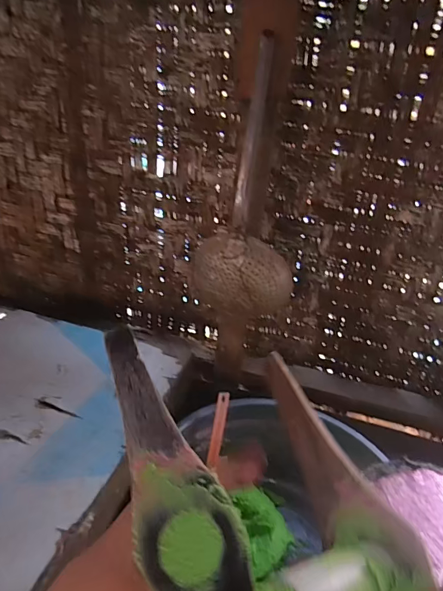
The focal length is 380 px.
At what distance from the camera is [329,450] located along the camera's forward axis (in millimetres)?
279

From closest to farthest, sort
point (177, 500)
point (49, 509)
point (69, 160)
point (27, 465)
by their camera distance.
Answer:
1. point (177, 500)
2. point (49, 509)
3. point (27, 465)
4. point (69, 160)

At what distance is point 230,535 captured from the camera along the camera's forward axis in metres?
0.239

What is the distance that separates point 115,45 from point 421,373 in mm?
919

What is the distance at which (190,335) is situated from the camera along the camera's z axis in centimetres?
98.0

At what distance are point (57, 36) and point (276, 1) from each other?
466 millimetres

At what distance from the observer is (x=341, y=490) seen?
26.5 cm

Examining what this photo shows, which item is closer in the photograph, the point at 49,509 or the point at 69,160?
the point at 49,509

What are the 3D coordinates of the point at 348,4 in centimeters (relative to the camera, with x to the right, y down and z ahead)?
(21.2, -48.7, 63.6)

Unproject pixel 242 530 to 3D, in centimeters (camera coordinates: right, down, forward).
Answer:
(1.3, 14.9, 24.2)

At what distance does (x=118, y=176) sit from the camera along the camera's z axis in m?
0.831

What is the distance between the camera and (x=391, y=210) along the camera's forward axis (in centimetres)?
73.4

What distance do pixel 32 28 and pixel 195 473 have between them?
899 millimetres

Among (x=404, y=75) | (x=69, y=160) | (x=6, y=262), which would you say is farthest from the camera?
(x=6, y=262)

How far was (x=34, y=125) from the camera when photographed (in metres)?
0.836

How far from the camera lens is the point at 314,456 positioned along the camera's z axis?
28.6cm

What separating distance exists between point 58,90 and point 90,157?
14.4 centimetres

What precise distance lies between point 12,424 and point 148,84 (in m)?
0.648

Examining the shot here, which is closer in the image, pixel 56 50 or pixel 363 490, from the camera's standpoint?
pixel 363 490

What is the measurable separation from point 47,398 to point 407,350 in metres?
0.720

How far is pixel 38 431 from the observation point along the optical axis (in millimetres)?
540

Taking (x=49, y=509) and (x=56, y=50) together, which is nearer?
(x=49, y=509)

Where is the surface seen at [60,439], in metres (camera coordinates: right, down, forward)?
(-0.224, 0.201, 0.530)
